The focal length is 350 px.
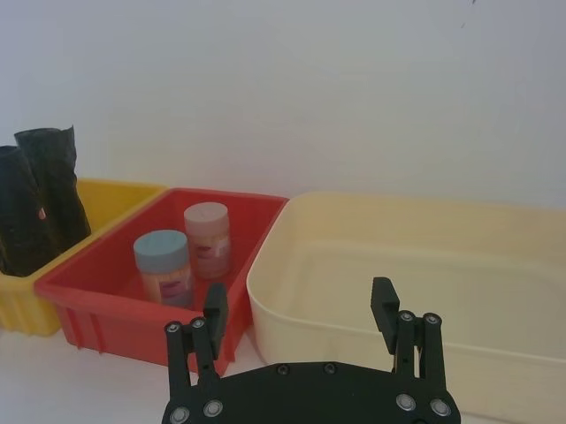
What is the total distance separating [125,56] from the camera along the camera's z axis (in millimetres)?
511

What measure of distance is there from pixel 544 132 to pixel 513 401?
30.9 centimetres

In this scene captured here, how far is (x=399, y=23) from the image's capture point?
0.390 metres

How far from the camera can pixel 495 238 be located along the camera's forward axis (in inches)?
17.10

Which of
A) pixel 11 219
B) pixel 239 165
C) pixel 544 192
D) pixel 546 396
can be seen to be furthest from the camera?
pixel 239 165

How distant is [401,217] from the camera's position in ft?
1.464

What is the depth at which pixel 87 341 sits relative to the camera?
312 millimetres

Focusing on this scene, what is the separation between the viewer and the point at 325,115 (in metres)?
0.469

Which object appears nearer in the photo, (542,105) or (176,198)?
(542,105)

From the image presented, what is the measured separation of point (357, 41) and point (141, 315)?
1.231ft

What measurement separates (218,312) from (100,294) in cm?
18.0

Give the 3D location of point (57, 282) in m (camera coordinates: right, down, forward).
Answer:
(-0.205, 0.064, 0.311)

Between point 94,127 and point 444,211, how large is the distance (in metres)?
0.550

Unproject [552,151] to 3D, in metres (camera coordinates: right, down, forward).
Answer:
(0.314, -0.071, 0.403)

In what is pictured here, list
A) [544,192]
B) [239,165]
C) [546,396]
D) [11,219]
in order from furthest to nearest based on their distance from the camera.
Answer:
[239,165]
[544,192]
[11,219]
[546,396]

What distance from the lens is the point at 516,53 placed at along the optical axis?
0.369 m

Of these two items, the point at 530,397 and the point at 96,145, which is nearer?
the point at 530,397

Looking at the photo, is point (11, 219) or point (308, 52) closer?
point (11, 219)

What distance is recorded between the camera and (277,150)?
51.4 centimetres

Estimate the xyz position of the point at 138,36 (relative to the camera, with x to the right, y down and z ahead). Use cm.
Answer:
(-20.9, -25.1, 49.1)

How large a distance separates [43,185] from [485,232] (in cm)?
52.8

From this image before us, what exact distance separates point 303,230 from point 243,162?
150 mm

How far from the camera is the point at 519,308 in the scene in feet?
1.215
